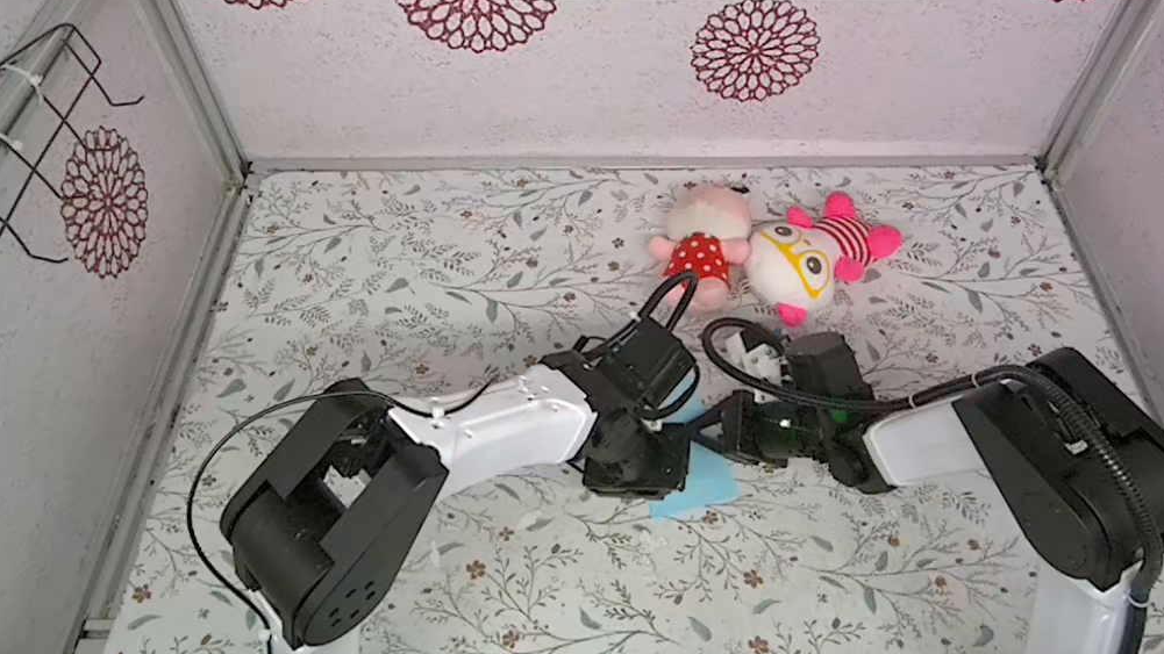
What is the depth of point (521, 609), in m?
0.849
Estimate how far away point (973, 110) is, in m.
1.241
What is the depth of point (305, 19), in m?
1.099
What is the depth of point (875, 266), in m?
1.106
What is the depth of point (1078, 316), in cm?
108.3
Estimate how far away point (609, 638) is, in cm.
83.4
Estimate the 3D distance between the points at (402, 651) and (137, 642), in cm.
25.7
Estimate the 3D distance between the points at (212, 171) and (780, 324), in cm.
82.8
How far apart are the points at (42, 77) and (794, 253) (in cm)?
79.6
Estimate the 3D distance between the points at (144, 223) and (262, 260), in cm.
14.5
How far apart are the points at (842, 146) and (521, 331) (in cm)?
55.8
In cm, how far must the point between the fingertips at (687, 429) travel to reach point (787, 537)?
15.6
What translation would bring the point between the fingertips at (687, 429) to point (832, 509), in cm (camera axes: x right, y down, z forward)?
14.8, 7.4, -5.4
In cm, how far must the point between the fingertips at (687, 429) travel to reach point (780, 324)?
17.4
